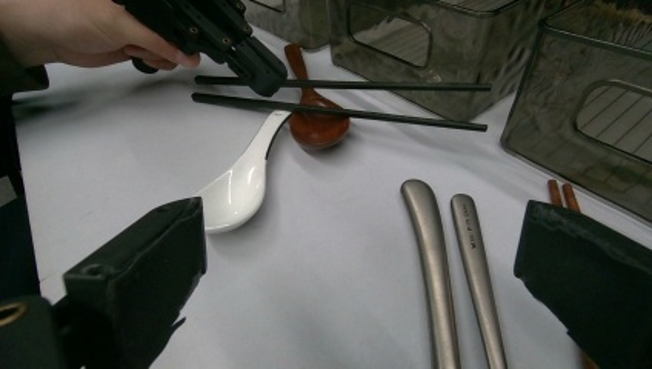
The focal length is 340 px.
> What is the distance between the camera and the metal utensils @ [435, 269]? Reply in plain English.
The camera sees the metal utensils @ [435, 269] at a depth of 0.158 m.
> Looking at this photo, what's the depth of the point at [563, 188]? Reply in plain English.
The scene depth at the point at [563, 188] is 0.186 m.
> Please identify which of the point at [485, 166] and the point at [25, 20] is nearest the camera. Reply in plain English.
Of the point at [485, 166] and the point at [25, 20], nearest the camera position is the point at [485, 166].
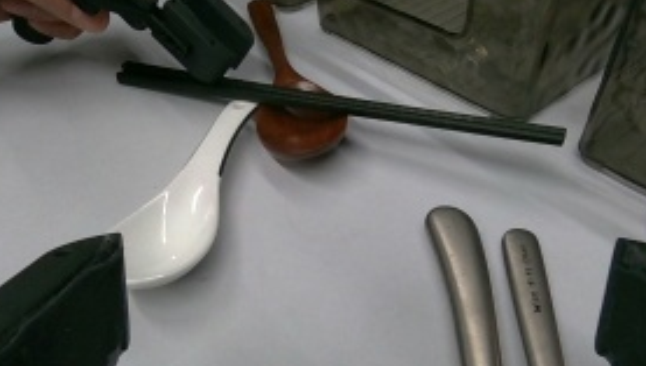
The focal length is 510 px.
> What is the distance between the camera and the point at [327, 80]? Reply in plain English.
The camera sees the point at [327, 80] at a depth of 0.279 m.
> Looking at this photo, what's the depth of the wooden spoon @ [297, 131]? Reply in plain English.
The scene depth at the wooden spoon @ [297, 131] is 0.224 m.
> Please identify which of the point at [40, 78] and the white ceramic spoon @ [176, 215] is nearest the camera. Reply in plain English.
Of the point at [40, 78] and the white ceramic spoon @ [176, 215], nearest the camera position is the white ceramic spoon @ [176, 215].
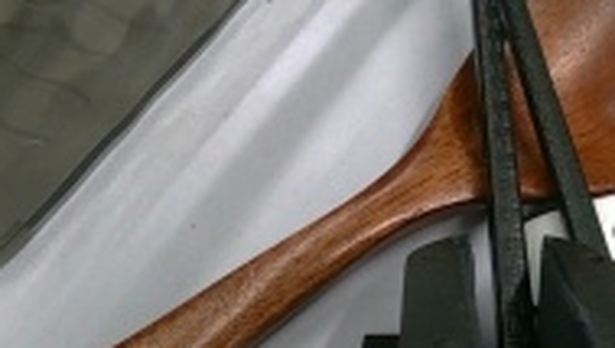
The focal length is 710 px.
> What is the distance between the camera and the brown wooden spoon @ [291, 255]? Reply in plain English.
The camera sees the brown wooden spoon @ [291, 255] at a depth of 0.109 m.
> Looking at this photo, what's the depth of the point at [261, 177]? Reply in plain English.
The scene depth at the point at [261, 177] is 0.131 m.
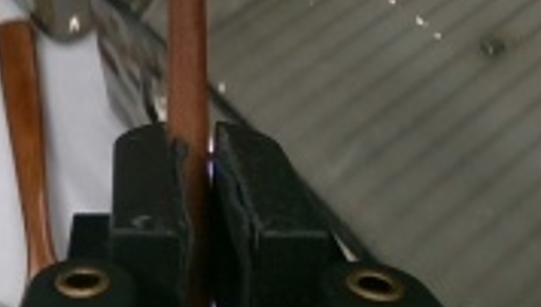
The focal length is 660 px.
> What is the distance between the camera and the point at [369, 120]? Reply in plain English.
The camera sees the point at [369, 120] at a depth of 0.251 m.
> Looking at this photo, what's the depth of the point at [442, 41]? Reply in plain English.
The scene depth at the point at [442, 41] is 0.271 m.
